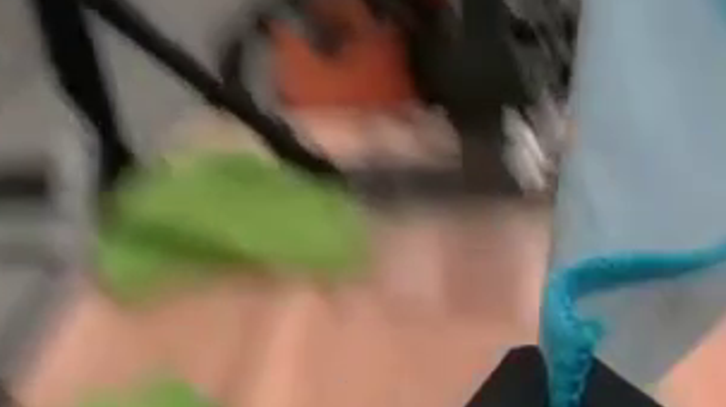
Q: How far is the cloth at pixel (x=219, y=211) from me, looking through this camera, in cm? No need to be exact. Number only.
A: 67
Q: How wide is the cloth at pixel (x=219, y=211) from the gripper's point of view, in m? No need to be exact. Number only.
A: 0.10
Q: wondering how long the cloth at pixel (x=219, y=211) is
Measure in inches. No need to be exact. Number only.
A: 9
